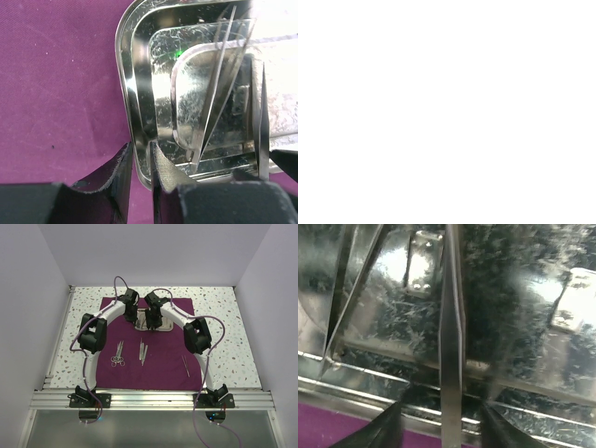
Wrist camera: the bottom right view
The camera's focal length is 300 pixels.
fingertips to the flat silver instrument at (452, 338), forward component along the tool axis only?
About 1.0 centimetres.
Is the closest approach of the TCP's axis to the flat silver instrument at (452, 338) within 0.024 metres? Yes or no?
no
